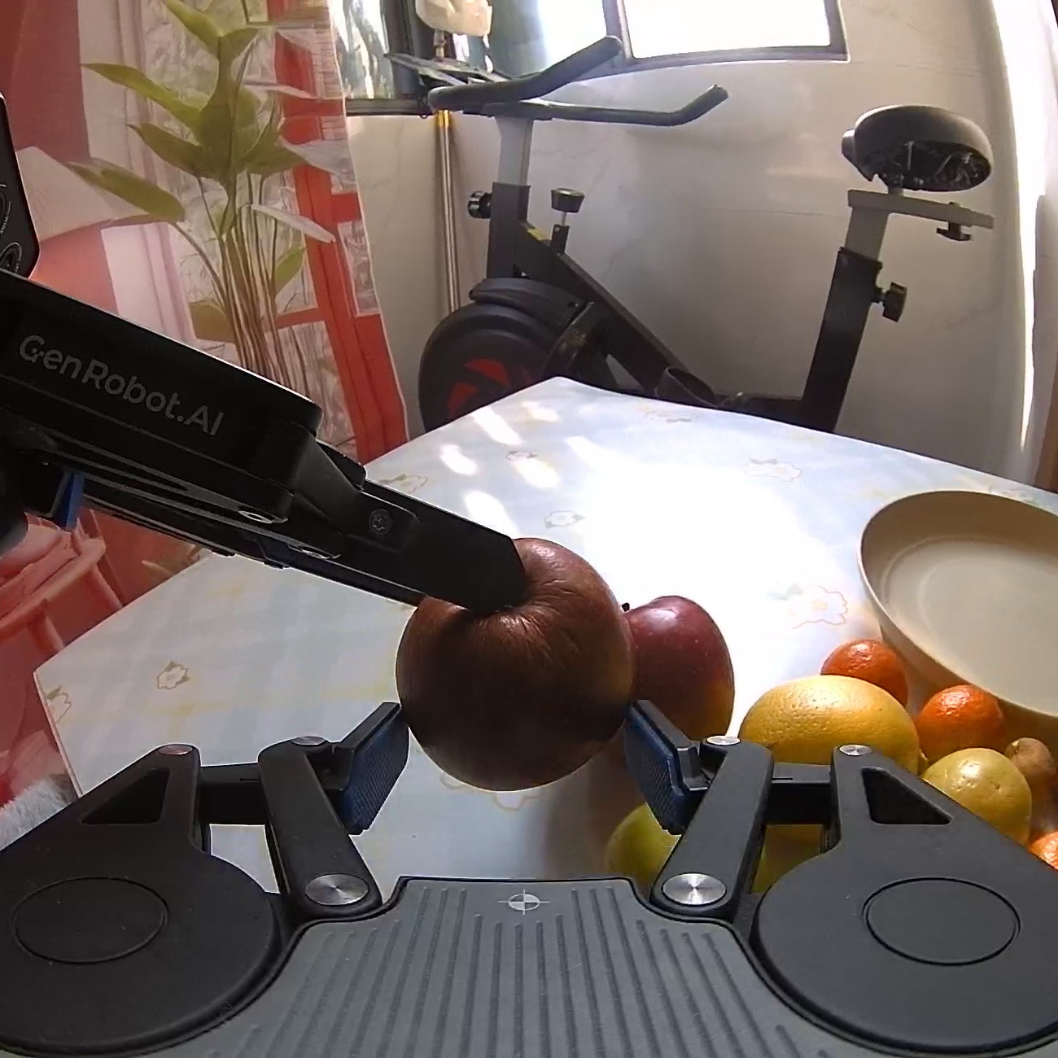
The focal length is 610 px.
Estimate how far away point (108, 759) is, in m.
0.251
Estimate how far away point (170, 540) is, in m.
0.691
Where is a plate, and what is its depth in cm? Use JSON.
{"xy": [994, 592], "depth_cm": 26.0}
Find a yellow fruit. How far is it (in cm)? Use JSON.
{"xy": [981, 780], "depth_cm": 14.0}
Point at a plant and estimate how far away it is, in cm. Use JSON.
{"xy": [225, 137], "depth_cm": 55.7}
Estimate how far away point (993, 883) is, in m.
0.047
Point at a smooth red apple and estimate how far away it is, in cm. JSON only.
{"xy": [514, 696], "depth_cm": 12.3}
